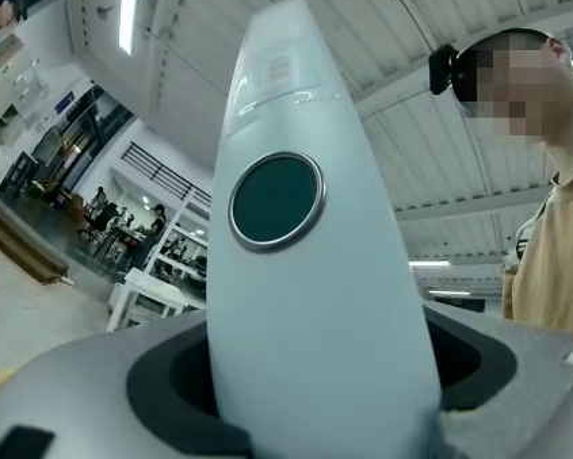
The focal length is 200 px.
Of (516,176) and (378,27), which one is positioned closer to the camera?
(378,27)

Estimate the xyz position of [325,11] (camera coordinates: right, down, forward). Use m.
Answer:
(0.222, -1.830, 1.128)

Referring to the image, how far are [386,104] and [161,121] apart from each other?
12.965 feet

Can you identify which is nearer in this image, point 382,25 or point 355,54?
point 382,25

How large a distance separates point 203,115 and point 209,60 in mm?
1103

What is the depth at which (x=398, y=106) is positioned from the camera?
1.676 meters

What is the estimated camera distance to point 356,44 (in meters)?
1.288

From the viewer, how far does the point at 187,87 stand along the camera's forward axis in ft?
8.430

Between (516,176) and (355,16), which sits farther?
(516,176)

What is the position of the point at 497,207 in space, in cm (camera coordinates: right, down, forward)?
(290.0, -20.2, 188.6)

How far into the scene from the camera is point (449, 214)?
2.492 meters

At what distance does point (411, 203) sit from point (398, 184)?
57.1 cm

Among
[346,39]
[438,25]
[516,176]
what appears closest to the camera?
[438,25]

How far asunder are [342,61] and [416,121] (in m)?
1.048

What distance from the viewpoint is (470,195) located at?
226.9cm

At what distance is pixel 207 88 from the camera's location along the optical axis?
8.113ft

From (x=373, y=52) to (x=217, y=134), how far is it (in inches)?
113.40

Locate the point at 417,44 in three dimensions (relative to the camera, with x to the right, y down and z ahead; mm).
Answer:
(1021, -1546, 1033)

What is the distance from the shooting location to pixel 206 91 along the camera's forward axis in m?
2.530

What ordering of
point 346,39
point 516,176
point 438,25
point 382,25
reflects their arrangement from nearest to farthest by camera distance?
point 438,25
point 382,25
point 346,39
point 516,176

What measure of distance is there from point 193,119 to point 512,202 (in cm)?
526.3

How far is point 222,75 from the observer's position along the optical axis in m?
2.182

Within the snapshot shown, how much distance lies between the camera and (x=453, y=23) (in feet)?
2.393
